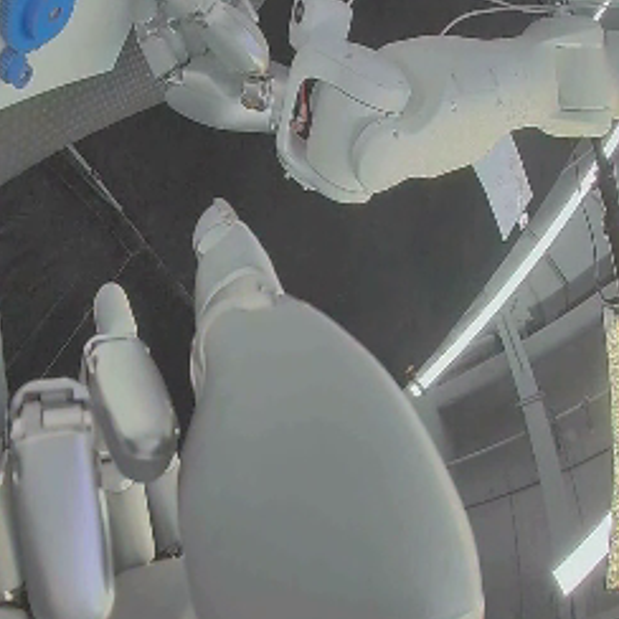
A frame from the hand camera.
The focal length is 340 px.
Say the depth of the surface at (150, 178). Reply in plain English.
The surface at (150, 178) sits about 91.7 cm away.
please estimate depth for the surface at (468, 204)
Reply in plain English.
I'd estimate 114.2 cm.
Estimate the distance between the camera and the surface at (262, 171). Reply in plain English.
Depth: 98.6 cm.
